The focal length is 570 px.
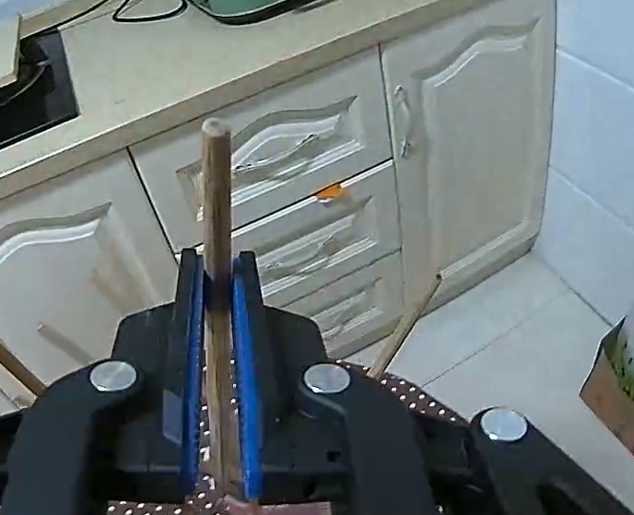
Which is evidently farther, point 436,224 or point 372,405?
point 436,224

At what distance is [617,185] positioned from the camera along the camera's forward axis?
101.7 cm

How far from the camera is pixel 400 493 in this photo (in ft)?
0.21

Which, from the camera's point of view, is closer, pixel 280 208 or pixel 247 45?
pixel 247 45

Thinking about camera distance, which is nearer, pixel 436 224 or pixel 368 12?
pixel 368 12

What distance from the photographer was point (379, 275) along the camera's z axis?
3.721 ft

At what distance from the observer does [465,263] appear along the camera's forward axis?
127.1 cm

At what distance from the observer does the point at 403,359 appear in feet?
4.20

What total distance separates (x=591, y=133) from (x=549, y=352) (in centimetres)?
49.2

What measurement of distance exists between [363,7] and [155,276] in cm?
53.0

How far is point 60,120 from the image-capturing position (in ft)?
2.34

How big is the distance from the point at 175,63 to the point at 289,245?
1.177ft

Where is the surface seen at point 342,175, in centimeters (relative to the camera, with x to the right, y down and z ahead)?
(4.2, -13.2, 91.9)

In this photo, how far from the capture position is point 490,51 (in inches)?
35.80

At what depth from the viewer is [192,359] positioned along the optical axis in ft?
0.28

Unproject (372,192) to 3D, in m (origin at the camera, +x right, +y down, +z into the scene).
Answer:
(0.096, -0.110, 0.976)

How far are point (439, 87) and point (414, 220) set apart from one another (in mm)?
271

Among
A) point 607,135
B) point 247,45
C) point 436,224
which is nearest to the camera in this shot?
point 247,45

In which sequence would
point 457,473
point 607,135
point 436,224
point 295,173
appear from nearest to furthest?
point 457,473, point 295,173, point 607,135, point 436,224

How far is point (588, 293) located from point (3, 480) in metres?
1.38

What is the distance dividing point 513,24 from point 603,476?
88.4 cm

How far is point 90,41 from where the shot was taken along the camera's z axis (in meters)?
0.90

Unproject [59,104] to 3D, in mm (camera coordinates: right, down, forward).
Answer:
(-374, -215, 746)
